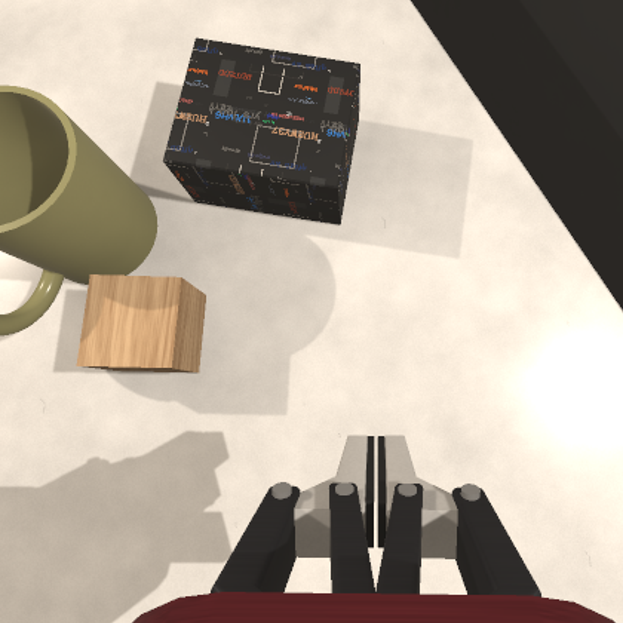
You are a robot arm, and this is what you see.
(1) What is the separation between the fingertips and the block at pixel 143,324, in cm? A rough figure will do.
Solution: 14 cm.
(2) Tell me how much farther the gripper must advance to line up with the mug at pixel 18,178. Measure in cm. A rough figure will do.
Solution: 12 cm.
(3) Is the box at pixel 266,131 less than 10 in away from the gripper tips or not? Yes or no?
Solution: Yes.
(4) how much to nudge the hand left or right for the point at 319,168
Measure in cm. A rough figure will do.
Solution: Left: 3 cm.
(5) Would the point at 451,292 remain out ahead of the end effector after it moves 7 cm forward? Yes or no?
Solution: Yes.
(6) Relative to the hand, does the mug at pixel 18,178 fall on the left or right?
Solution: Left.
